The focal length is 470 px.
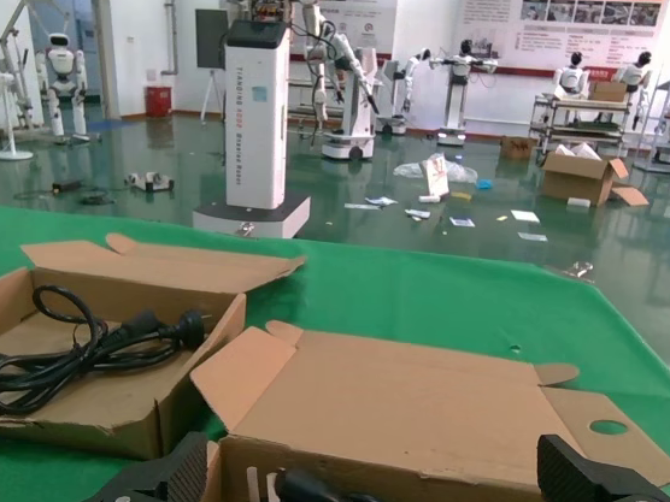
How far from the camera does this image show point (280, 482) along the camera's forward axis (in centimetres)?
26.8

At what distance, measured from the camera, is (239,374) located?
0.36m

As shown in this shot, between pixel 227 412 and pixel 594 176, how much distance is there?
4.68 metres

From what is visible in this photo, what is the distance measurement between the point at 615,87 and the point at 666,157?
1.07 metres

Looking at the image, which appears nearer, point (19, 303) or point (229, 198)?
point (19, 303)

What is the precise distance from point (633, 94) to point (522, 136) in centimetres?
136.9

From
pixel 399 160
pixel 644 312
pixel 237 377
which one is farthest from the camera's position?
pixel 399 160

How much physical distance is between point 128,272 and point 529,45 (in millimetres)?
6783

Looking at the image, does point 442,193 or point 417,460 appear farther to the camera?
point 442,193

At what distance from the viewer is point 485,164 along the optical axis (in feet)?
19.08

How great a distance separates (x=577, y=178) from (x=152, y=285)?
458.8 cm

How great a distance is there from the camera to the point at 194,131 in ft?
21.17

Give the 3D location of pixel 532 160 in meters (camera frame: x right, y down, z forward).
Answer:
(2.574, -1.181, 6.140)

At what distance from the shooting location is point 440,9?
617.2cm

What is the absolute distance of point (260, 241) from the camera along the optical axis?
29.98 inches

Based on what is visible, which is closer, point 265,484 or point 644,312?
point 265,484

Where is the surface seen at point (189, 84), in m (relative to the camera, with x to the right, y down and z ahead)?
(-2.112, -2.417, 6.836)

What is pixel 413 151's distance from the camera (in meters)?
6.12

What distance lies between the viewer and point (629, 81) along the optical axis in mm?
5729

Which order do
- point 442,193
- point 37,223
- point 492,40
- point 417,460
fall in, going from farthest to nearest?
1. point 492,40
2. point 442,193
3. point 37,223
4. point 417,460

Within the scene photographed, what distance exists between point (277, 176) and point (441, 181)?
6.810 ft

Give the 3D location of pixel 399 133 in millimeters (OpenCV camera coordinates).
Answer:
(912, -1674, 6693)

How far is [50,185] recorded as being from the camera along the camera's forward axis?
383.9 centimetres
